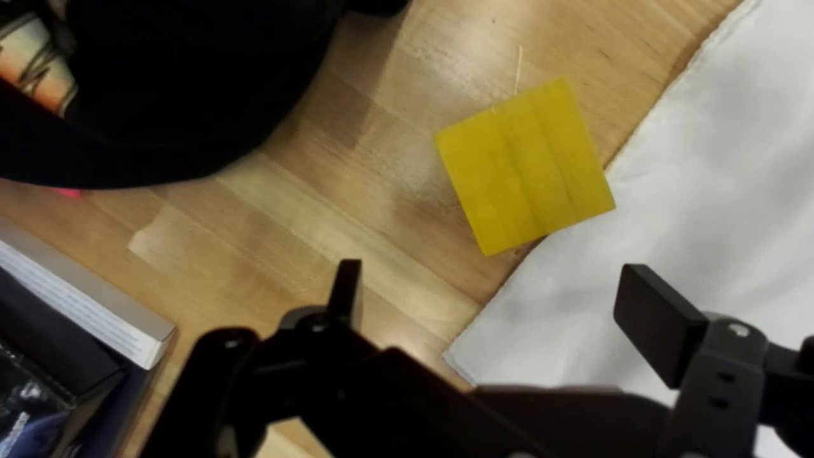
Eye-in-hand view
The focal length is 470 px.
A gripper closing on the yellow square block at x=525, y=166 needs an opening of about 5.0 cm.
Taking depth into account, the yellow square block at x=525, y=166 and the box at x=83, y=299 are 23.7 cm apart.
The camera's distance to the box at x=83, y=299 comes out to 24.8 cm.
